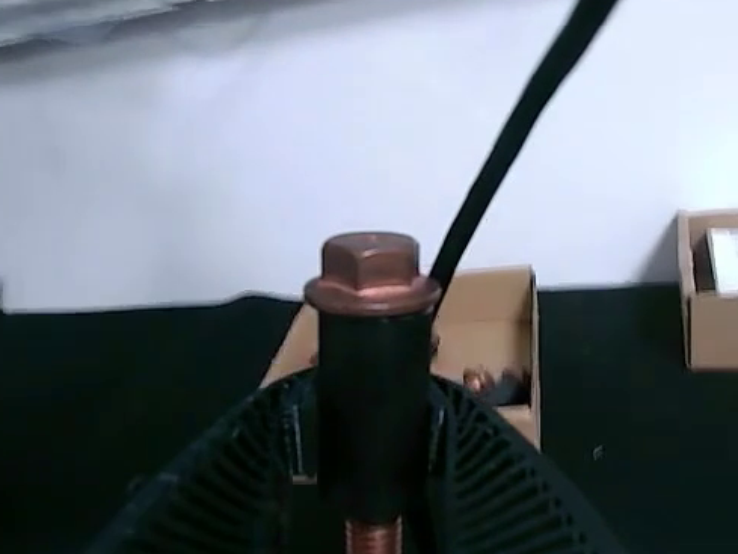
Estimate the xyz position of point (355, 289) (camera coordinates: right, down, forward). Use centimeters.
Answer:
(-0.2, 0.2, 10.8)

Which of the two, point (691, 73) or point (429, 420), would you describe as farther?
point (691, 73)

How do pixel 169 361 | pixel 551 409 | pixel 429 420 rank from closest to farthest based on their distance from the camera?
pixel 429 420 → pixel 551 409 → pixel 169 361

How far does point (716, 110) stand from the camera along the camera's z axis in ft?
1.358

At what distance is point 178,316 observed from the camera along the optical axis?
60.2 cm

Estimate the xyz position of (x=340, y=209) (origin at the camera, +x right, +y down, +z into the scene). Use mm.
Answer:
(-22, -52, 520)

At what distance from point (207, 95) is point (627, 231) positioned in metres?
0.312

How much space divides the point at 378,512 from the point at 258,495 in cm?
2.7

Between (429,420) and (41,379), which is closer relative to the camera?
(429,420)

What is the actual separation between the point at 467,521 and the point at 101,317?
0.610 meters

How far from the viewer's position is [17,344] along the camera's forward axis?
629 millimetres

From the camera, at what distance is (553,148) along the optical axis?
1.482ft

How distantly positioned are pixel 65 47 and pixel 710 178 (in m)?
0.457

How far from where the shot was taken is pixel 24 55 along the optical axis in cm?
52.0

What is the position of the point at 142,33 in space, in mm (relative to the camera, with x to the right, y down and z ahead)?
(-159, -171, 489)

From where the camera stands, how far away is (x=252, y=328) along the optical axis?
548 mm

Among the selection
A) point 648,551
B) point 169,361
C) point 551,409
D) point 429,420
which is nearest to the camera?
point 429,420

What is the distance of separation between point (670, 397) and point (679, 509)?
0.080 meters

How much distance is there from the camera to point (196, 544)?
0.087 metres

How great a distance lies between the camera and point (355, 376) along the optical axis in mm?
107

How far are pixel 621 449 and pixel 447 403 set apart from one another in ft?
0.889

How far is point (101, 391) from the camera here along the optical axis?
20.45 inches
